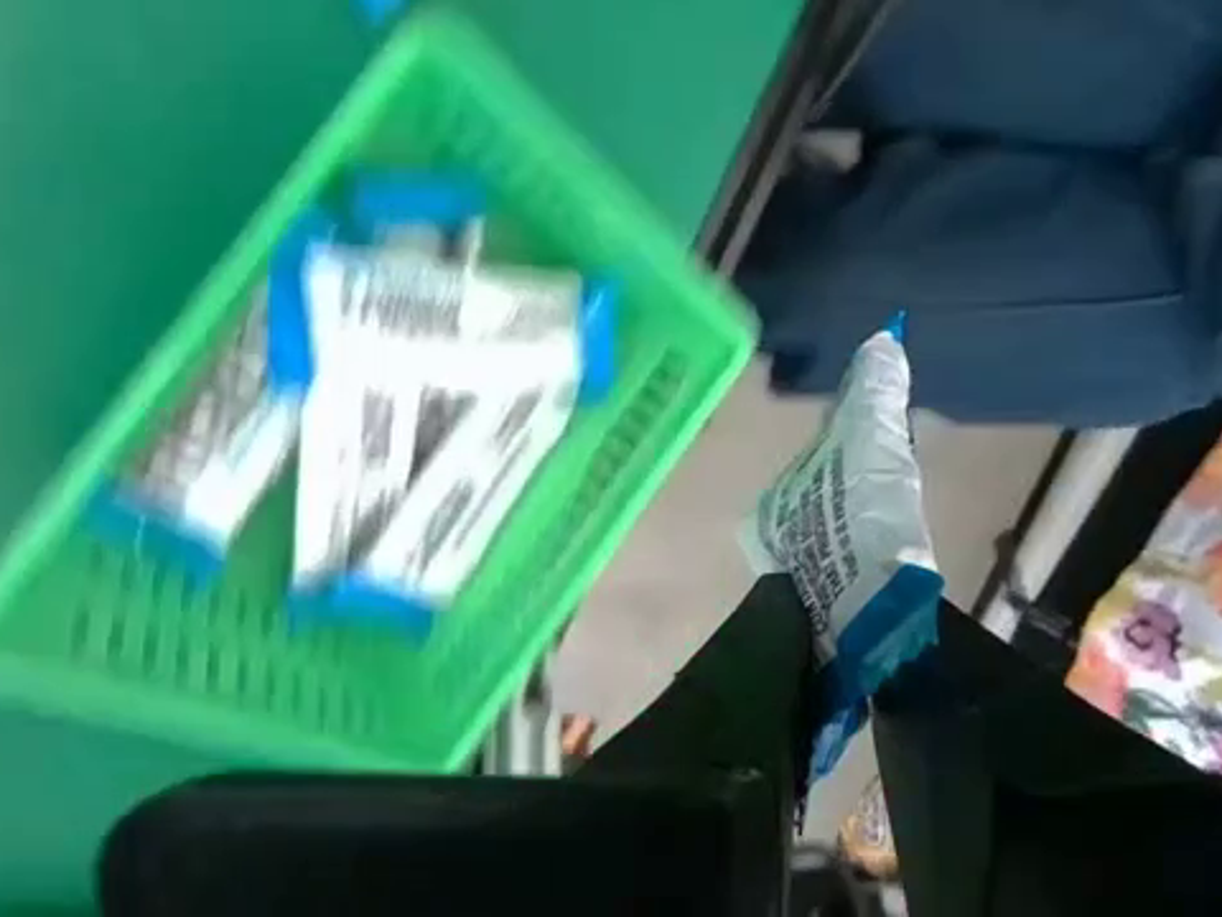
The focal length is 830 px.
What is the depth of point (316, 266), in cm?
18.2
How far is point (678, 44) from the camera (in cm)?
24.2
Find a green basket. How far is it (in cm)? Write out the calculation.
Position in the image: (113, 640)
Edges: (173, 737), (600, 163)
Size in pixels = sqrt((600 - 173)^2 + (737 - 163)^2) = 715 px
True size: about 15.3 cm
Distance from the camera = focal length * true size / size in pixels = 830 * 15.3 / 715 = 17.8 cm
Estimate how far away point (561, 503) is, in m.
0.24
